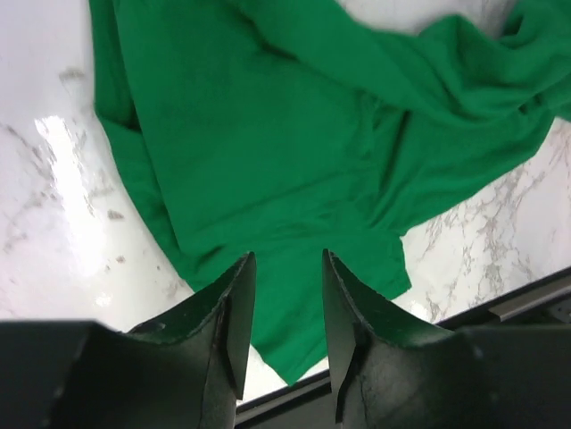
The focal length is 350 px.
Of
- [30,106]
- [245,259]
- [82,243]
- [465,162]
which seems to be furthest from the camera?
[465,162]

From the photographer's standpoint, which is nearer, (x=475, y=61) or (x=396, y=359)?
(x=396, y=359)

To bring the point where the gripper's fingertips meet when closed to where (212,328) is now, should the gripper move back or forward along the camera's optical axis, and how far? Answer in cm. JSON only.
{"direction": "back", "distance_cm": 7.6}

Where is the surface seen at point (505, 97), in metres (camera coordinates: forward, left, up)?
(0.301, -0.187, 0.103)

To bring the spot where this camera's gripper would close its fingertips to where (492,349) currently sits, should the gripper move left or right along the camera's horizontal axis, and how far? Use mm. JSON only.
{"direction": "right", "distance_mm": 21}

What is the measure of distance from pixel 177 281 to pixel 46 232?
0.095 meters

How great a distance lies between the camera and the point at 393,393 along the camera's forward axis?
0.180 feet

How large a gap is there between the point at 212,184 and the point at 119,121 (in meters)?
0.071

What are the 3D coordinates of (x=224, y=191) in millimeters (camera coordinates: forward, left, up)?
(256, 48, 18)

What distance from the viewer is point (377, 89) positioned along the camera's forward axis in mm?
256

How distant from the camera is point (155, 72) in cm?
21.3

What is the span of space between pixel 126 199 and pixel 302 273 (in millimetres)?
162

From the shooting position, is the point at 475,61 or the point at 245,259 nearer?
the point at 245,259

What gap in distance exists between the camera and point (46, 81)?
204 mm

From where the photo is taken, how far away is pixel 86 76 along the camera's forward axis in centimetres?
21.1

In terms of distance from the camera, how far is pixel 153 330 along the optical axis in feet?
0.229

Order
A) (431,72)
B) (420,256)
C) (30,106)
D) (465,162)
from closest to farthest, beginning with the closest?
1. (30,106)
2. (431,72)
3. (465,162)
4. (420,256)

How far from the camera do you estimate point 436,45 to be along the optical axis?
0.280 m

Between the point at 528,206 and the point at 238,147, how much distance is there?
38.6 cm

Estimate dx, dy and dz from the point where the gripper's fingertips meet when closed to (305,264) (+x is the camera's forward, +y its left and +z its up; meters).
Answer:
(0.170, -0.015, -0.026)

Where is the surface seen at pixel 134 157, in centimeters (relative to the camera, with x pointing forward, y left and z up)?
(22.6, 10.1, 3.8)

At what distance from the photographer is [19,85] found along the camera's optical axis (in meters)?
0.199

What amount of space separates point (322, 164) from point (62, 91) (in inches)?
7.21

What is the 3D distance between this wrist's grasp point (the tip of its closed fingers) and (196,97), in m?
0.137

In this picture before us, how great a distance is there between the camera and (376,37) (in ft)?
0.844

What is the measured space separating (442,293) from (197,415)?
0.408m

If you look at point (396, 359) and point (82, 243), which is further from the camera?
point (82, 243)
